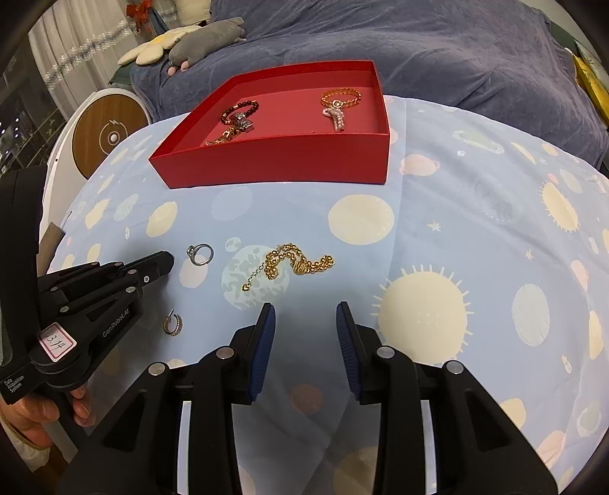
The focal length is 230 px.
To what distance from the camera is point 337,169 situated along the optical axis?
0.181m

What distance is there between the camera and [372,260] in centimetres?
15.2

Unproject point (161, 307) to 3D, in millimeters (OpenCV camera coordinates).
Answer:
(-116, 48, 160)

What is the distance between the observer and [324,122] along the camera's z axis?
25.2cm

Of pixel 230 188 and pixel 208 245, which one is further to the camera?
pixel 230 188

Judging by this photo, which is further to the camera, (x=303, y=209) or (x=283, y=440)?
(x=303, y=209)

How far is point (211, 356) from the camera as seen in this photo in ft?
0.241

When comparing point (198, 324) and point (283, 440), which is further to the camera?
point (198, 324)

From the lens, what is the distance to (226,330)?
0.470ft

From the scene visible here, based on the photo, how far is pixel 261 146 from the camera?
0.173m

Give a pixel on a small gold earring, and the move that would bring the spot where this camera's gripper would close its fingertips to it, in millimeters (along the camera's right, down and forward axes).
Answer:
(173,322), offset (-101, 21, 22)

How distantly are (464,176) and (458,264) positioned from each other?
9.4 cm

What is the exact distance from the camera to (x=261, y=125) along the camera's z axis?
276mm

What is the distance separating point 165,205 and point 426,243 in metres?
0.256

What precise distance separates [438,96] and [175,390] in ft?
2.710

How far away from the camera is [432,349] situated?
0.114 m

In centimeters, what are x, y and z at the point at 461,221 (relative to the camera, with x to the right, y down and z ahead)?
(12.3, -2.0, 15.3)

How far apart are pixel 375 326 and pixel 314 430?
72 mm

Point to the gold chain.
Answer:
(292, 262)
